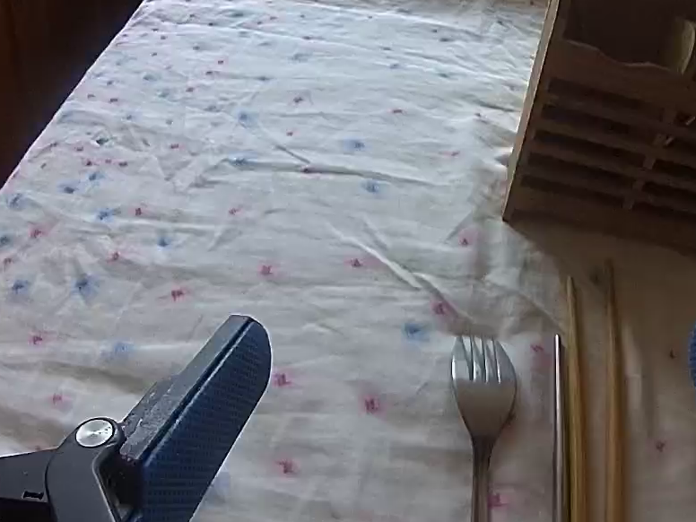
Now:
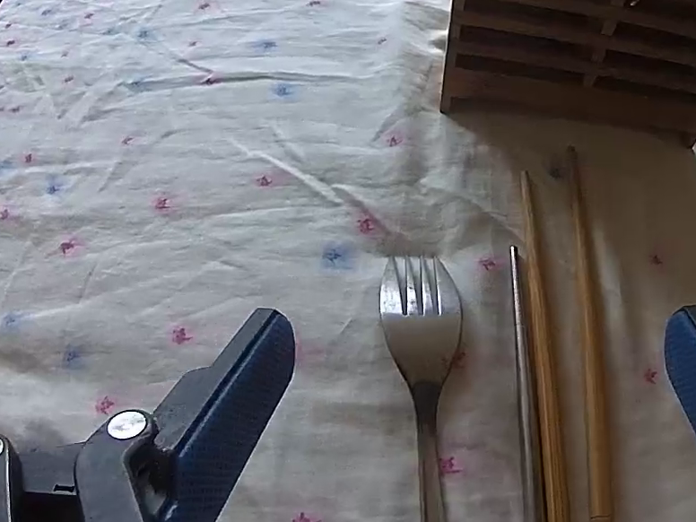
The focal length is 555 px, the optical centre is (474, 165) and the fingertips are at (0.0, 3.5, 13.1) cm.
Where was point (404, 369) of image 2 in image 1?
[469, 423]
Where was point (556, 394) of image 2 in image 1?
[584, 452]
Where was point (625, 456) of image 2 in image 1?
[635, 507]
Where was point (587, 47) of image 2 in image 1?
[630, 178]
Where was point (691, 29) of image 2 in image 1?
out of view
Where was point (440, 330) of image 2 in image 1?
[499, 396]
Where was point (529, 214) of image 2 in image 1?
[571, 310]
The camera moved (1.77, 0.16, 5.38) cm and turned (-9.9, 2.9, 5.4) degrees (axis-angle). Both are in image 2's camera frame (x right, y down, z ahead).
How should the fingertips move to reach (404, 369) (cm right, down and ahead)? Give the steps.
In image 1: (469, 423)
Lens distortion: too large to triangulate
Depth ~ 17.2 cm
Right of the camera ~ -2.3 cm
Down from the camera ~ 6.7 cm
From the fingertips = (right, down, depth) - fingertips = (-2.3, 6.7, 17.2) - (0.0, 3.5, 13.1) = (-2.3, 3.2, 4.1) cm
Is that point where the fingertips would close? no
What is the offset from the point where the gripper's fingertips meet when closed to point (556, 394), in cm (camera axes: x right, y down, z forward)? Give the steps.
In image 1: (584, 452)
Lens distortion: too large to triangulate
Depth ~ 18.1 cm
Right of the camera ~ 2.9 cm
Down from the camera ~ 8.0 cm
From the fingertips = (right, down, depth) - fingertips = (2.9, 8.0, 18.1) - (0.0, 3.5, 13.1) = (2.9, 4.5, 5.0) cm
Is that point where the fingertips would close? no
